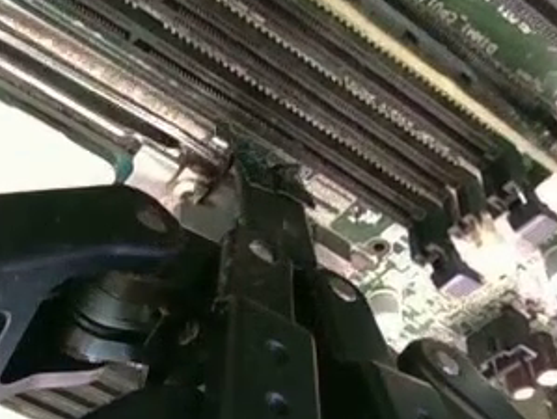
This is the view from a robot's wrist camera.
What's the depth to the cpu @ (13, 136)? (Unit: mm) 145 millimeters
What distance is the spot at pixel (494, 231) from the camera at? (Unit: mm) 148 millimeters
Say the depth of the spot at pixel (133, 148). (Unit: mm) 150 millimeters
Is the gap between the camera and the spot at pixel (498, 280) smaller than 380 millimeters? Yes
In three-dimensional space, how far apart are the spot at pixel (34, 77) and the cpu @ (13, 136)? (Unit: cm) 1.3 centimeters
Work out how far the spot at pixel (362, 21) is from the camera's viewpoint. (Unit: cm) 13.4 centimeters
